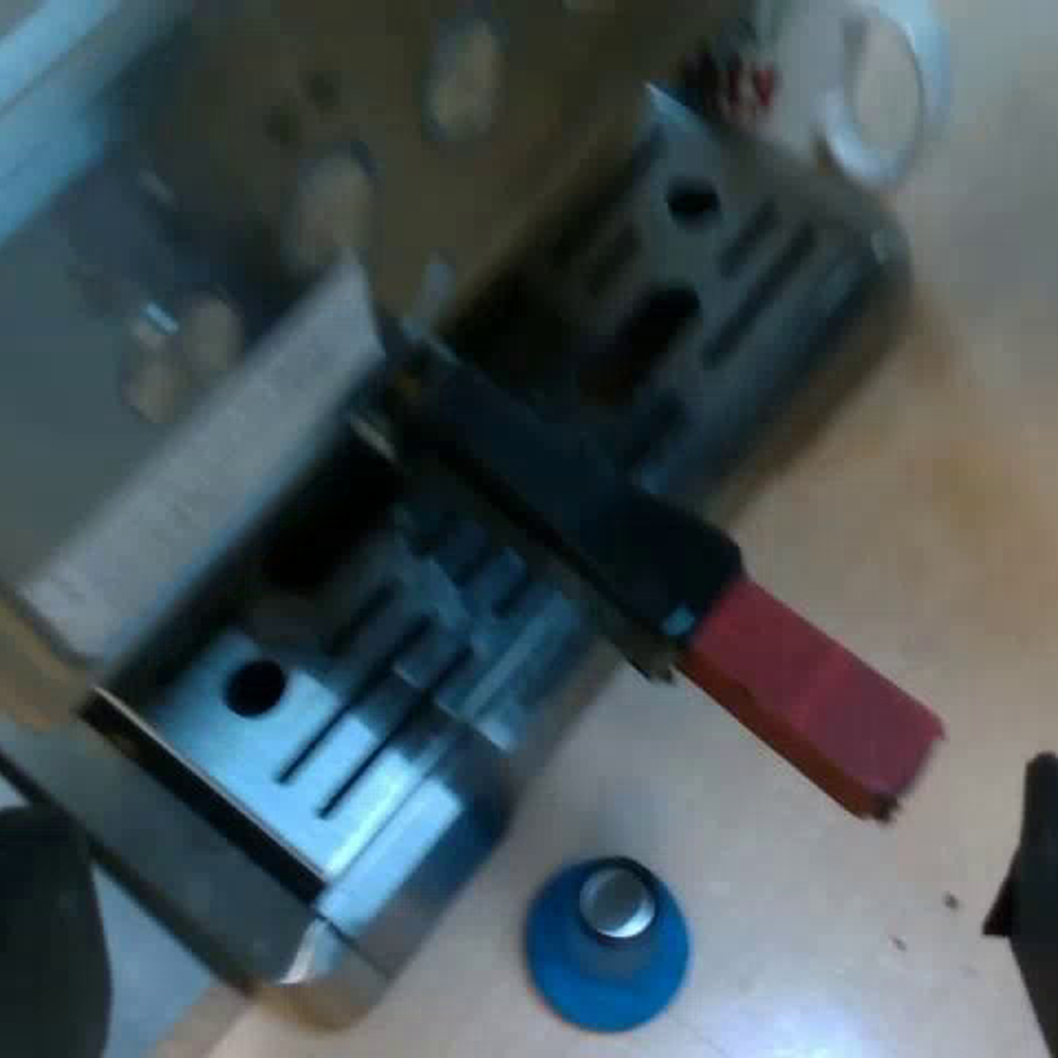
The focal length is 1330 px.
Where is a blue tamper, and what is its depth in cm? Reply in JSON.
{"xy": [607, 948], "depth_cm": 35.9}
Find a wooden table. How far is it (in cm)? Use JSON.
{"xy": [1056, 441], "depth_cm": 48.8}
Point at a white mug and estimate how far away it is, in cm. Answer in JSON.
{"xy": [876, 89], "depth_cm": 52.0}
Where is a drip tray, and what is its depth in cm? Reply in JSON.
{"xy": [373, 706], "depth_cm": 38.9}
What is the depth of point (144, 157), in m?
0.16
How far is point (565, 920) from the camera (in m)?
0.40
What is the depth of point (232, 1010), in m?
0.40
